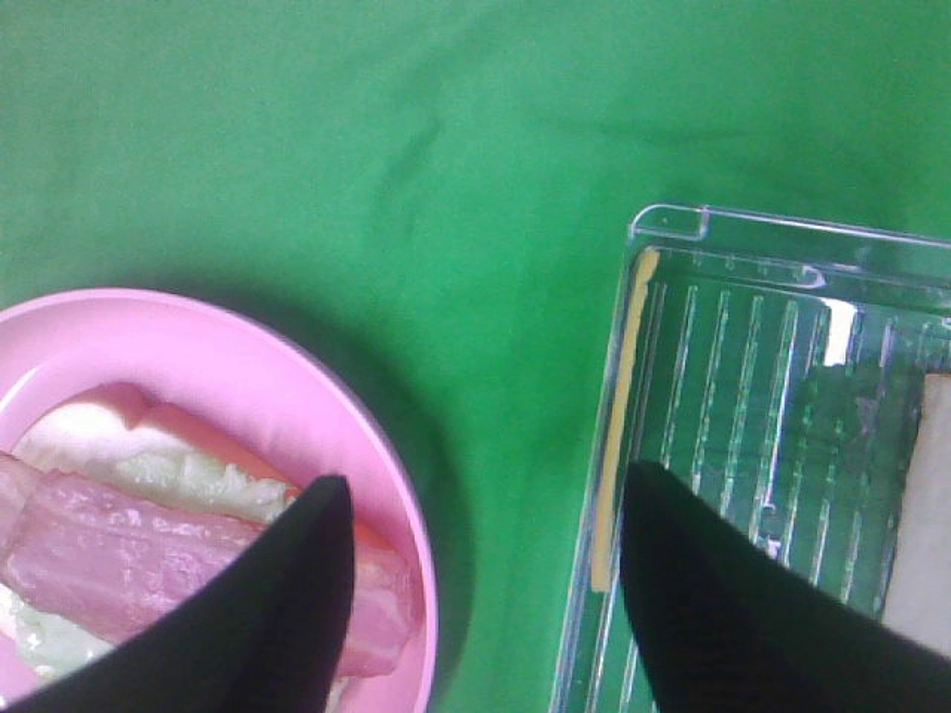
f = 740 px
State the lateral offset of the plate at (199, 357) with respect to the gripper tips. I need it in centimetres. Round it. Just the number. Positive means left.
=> 10
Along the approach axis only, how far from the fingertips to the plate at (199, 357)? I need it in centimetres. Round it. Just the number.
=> 15
